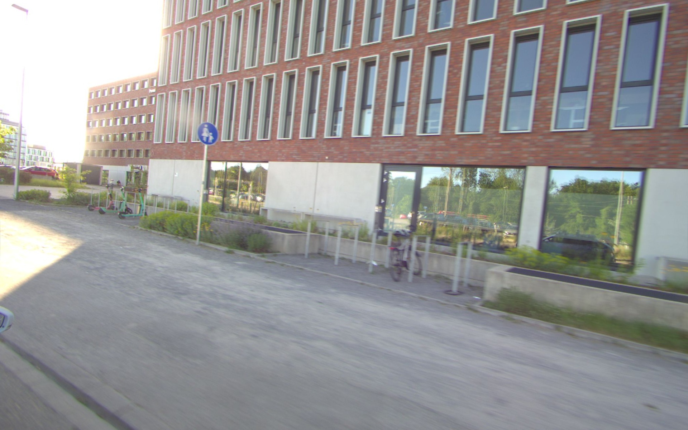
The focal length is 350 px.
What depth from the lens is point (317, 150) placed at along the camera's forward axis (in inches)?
579

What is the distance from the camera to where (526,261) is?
7.86 m

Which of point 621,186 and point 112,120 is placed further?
point 112,120

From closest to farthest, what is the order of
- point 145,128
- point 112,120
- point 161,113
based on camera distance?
point 161,113, point 145,128, point 112,120

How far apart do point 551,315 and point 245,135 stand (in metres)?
15.6

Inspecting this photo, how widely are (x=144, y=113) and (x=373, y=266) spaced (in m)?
68.3

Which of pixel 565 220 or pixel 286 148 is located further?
pixel 286 148

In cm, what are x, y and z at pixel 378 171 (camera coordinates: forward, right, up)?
(1306, 122, 187)

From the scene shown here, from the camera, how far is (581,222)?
9.75 metres

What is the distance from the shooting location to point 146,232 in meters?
10.9

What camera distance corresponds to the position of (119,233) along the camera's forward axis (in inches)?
391

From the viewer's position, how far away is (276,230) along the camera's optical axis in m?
10.5

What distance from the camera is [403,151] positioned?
12.5 meters

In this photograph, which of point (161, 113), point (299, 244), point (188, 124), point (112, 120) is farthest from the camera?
point (112, 120)

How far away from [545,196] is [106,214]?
1604 cm

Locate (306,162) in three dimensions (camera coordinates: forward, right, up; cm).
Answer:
(1502, -164, 253)

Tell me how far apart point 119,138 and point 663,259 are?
265 feet

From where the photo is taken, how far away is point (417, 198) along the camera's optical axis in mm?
12354

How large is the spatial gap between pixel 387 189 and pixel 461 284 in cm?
567

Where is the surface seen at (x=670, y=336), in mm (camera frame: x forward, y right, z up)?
(4958, 4562, -1507)

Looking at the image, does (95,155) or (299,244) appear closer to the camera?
(299,244)

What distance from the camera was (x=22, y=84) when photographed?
16734mm

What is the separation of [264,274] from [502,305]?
4401mm
